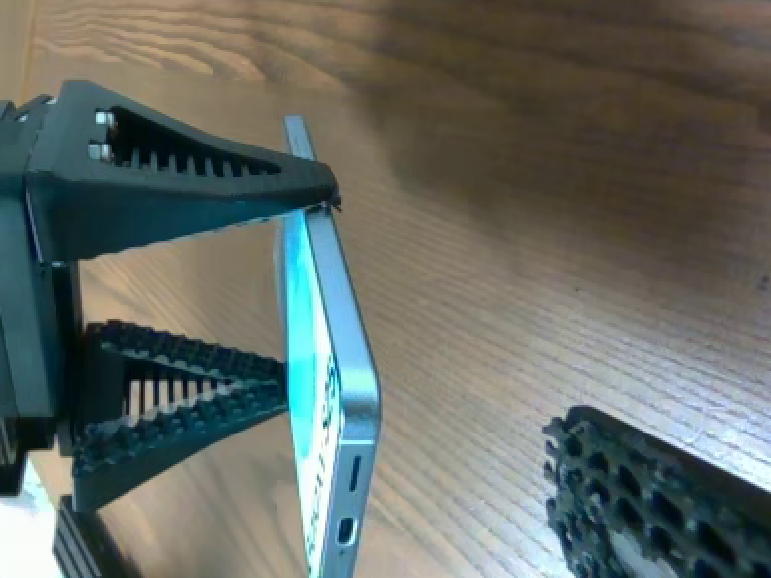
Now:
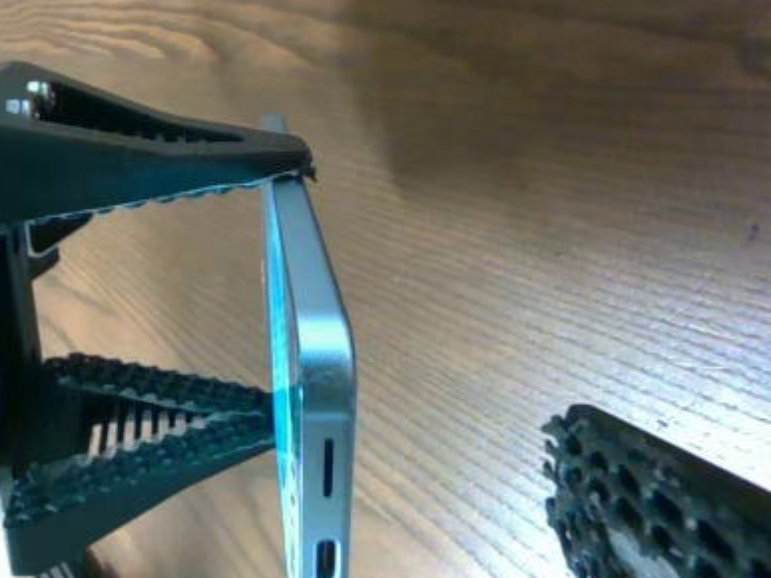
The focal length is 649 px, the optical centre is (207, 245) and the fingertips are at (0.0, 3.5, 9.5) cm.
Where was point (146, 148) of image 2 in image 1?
[203, 190]
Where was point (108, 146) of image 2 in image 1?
[175, 192]
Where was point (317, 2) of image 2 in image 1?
[363, 33]
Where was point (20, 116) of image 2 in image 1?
[102, 163]
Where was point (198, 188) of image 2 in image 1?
[243, 221]
